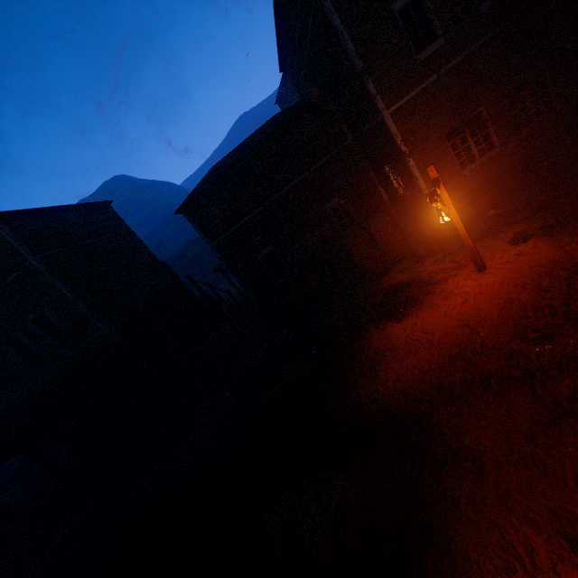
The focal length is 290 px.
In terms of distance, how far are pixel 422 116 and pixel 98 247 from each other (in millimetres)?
16572

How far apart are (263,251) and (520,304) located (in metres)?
10.1

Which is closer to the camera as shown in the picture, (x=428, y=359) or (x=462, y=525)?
(x=462, y=525)

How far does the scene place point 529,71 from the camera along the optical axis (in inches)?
357

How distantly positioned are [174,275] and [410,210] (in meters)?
13.2

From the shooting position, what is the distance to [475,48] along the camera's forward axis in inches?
349

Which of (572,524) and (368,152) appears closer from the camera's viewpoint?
(572,524)

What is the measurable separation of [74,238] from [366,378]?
51.3ft

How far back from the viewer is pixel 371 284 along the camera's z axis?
11.8 m

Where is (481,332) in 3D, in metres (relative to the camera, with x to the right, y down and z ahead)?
(4.40, 1.00, 6.59)

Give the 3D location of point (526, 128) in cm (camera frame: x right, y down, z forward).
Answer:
(788, -533, 961)

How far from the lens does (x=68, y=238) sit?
14398 mm

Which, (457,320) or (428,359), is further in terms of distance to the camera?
(457,320)

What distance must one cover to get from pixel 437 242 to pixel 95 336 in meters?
15.2

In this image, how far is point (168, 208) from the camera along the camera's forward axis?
7881 centimetres

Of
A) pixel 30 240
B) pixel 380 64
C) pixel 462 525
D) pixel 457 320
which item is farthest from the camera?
pixel 30 240

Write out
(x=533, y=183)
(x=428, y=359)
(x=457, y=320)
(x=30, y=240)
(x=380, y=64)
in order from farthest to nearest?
(x=30, y=240)
(x=533, y=183)
(x=380, y=64)
(x=457, y=320)
(x=428, y=359)

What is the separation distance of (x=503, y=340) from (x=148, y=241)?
7289 cm

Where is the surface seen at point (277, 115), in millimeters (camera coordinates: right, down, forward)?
(-523, -8055, 13391)

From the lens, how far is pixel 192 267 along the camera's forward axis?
37.6 m

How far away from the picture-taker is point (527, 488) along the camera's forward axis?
13.2 feet

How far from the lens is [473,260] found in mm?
8188

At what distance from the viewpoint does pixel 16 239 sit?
39.3 feet
